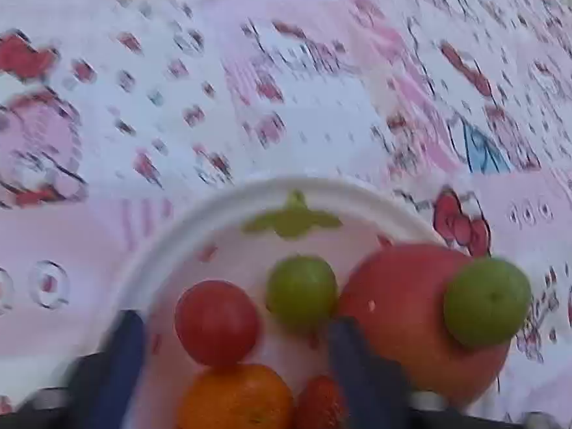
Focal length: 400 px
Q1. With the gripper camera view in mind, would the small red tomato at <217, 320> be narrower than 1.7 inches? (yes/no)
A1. yes

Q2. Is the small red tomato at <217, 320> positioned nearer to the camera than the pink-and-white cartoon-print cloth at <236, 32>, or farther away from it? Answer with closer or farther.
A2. closer

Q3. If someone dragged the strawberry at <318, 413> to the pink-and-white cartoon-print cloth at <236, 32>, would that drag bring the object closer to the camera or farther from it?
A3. farther

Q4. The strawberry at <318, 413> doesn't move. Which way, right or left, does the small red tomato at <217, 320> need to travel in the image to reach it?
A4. right

